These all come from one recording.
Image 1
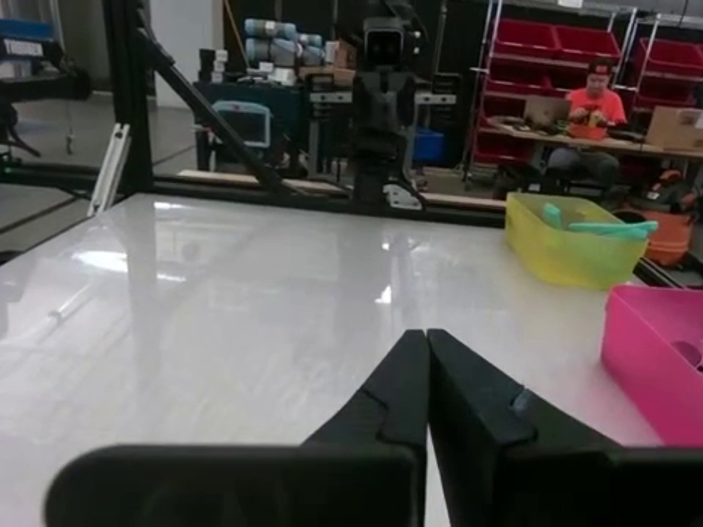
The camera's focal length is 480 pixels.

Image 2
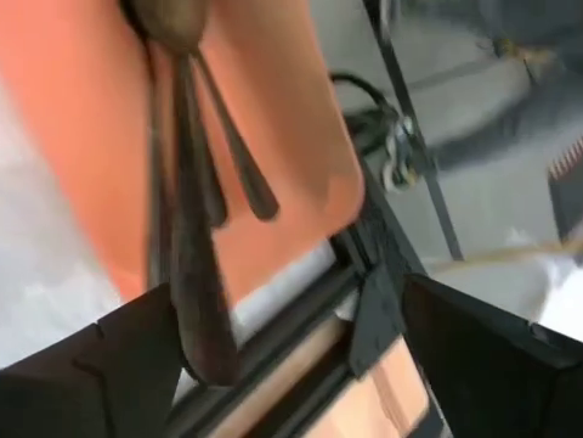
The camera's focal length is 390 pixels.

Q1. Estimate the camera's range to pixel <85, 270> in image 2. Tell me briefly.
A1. I'd estimate 0.6ft.

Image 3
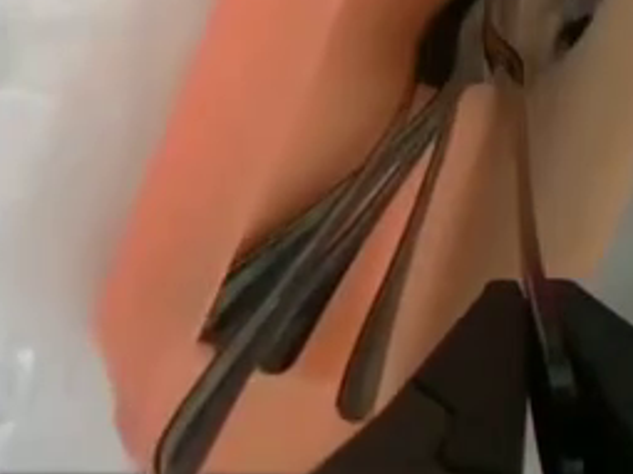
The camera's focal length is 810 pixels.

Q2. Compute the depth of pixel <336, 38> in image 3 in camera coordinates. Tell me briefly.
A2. About 0.8ft.

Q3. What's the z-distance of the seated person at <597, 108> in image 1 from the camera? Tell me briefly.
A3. About 10.2ft from the camera.

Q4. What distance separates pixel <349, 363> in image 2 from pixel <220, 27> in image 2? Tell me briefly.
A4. That's roughly 0.7ft.

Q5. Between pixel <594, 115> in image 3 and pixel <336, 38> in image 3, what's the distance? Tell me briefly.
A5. It's about 0.3ft.

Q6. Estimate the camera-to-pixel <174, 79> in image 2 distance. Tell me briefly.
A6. Pixel <174, 79> in image 2 sits about 0.6ft away.

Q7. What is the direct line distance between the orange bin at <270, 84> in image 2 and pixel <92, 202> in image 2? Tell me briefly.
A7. Around 0.4ft.

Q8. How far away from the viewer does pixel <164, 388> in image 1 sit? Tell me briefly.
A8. The camera is 1.1ft from pixel <164, 388> in image 1.

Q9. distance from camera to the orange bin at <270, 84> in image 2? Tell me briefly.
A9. It's roughly 0.7ft from the lens.

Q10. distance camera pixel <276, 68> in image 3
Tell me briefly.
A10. It's about 0.7ft away.

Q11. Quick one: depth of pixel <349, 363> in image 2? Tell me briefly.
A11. Estimated at 0.9ft.

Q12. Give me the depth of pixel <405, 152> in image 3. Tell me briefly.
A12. That's 0.8ft.

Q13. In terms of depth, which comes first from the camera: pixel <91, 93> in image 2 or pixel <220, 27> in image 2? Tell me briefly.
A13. Pixel <91, 93> in image 2, I think.

